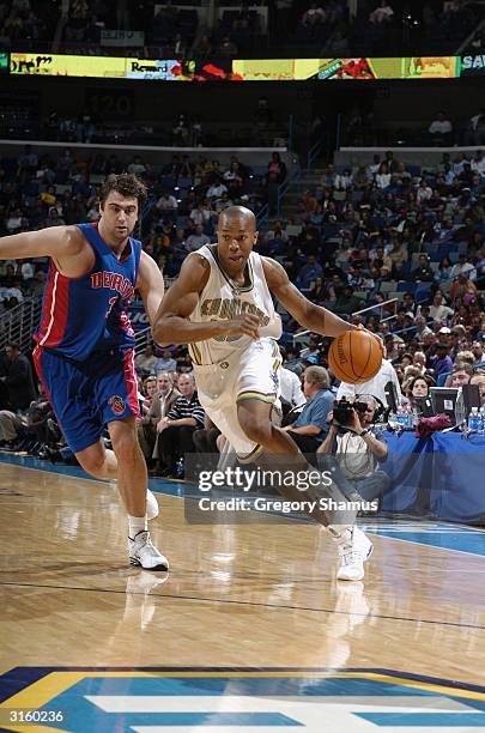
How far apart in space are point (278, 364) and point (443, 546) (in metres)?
2.28

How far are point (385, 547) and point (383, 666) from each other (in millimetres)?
3278

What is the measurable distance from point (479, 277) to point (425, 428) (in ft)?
30.3

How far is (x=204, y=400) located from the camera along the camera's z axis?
18.1ft

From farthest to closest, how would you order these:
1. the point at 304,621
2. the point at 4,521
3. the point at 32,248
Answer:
the point at 4,521 → the point at 32,248 → the point at 304,621

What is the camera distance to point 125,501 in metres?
5.60

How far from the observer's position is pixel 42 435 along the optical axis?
1452 cm

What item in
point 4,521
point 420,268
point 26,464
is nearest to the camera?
point 4,521

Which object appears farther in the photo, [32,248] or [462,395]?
[462,395]

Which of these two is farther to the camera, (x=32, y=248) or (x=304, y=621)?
(x=32, y=248)

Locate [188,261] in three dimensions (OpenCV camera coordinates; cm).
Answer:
(-28, -53, 540)

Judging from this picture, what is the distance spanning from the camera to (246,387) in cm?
526

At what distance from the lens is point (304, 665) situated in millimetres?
3584

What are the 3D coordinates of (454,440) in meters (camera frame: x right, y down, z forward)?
(1.75, 0.61, 8.73)

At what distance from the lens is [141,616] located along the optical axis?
14.3 feet

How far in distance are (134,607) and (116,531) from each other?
2651 mm

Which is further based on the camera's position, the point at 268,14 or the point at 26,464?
the point at 268,14

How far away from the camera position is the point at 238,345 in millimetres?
5414

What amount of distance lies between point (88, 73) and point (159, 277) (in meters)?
22.7

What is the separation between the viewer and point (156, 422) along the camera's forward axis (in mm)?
12297

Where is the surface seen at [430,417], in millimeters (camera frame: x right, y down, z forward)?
(1614, 437, 9086)

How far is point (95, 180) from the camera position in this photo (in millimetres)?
25531

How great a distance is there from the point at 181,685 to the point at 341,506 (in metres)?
2.28
